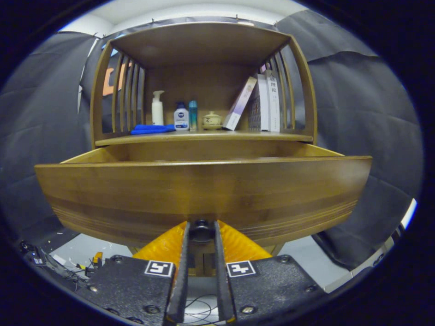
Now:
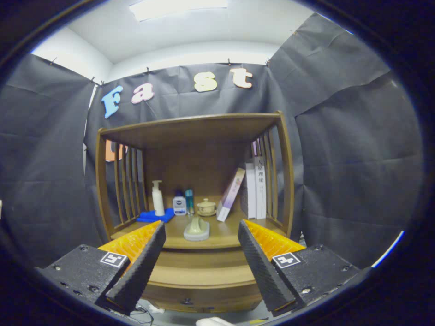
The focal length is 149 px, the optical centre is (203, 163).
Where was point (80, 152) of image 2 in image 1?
[76, 94]
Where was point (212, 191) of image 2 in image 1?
[218, 108]
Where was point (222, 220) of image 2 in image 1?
[231, 128]
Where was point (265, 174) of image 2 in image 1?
[277, 86]
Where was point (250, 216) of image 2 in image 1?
[263, 127]
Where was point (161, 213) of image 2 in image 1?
[160, 125]
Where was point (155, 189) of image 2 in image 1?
[156, 100]
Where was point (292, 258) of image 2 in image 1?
on the gripper
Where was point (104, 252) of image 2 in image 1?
on the gripper
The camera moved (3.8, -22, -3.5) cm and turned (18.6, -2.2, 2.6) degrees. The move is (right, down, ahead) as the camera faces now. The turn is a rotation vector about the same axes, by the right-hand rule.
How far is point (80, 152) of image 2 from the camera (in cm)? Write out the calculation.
In image 1: (76, 94)
Lens distortion: too large to triangulate
Depth ≈ 87.8 cm
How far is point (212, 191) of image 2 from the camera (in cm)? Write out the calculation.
In image 1: (218, 108)
Lens distortion: too large to triangulate
Depth ≈ 68.2 cm
